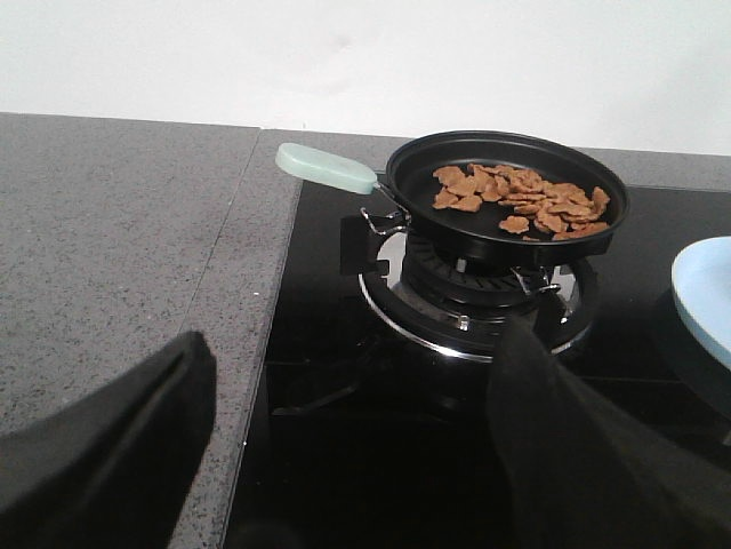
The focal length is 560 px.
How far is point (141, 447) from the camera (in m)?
0.081
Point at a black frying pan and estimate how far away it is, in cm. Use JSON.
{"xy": [471, 235], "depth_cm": 32.8}
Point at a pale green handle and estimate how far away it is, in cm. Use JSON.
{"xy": [305, 162], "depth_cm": 32.8}
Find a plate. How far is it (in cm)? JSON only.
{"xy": [701, 268], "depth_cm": 42.9}
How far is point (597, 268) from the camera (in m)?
0.459
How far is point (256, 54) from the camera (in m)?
0.603
